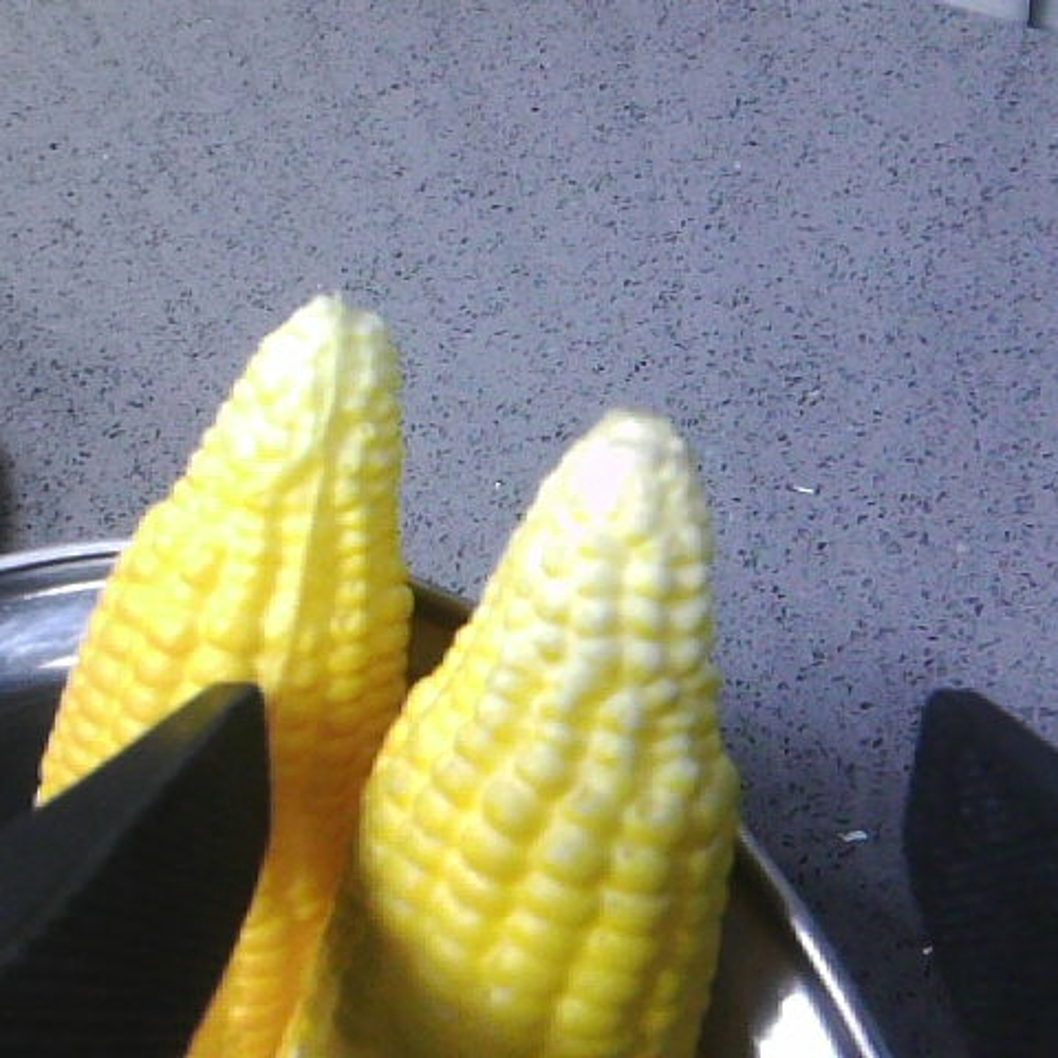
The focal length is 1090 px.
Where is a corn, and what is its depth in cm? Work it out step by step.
Position in the image: (534, 898)
Opposite edges: (402, 715), (736, 820)
Span in the image = sqrt((736 - 402)^2 + (820 - 715)^2) = 350 px
True span: about 3.6 cm
Distance from the camera = focal length * true span / span in the image = 1090 * 3.6 / 350 = 11.2 cm
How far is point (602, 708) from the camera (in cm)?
10.2
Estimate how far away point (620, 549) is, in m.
0.10
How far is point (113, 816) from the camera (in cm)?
8.9
